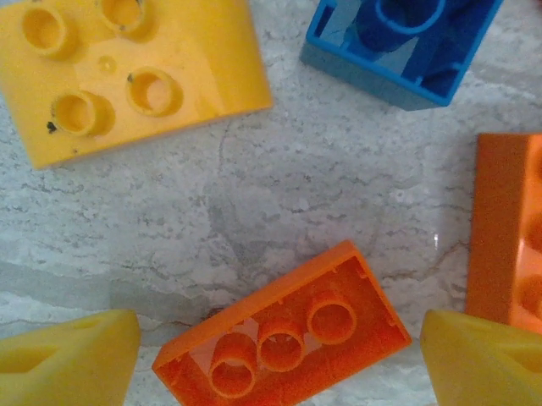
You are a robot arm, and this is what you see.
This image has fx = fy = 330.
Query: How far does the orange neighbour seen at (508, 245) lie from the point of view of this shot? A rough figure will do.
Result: 8cm
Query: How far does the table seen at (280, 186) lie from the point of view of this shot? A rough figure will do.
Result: 9cm
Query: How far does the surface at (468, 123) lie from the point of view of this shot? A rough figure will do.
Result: 9cm
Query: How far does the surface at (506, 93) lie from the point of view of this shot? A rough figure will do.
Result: 9cm
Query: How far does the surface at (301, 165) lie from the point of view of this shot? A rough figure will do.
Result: 9cm
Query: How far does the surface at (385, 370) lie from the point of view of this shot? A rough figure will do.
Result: 11cm
